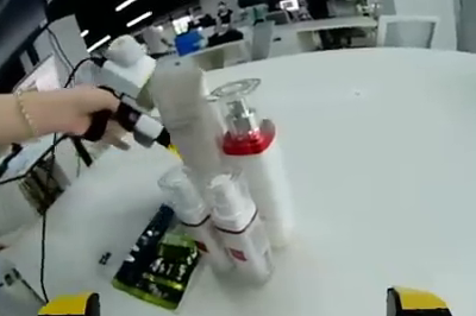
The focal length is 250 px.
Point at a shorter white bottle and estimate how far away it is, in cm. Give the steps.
Location: (237, 219)
Edges: (220, 237), (261, 220)
Apparent size = √((261 - 220)² + (237 - 220)²) = 44 px
True size ≈ 3.4 cm
Distance = focal length · true size / apparent size = 250 · 3.4 / 44 = 19.3 cm
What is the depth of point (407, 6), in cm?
164.6
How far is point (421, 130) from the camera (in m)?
0.340
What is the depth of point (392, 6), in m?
1.792
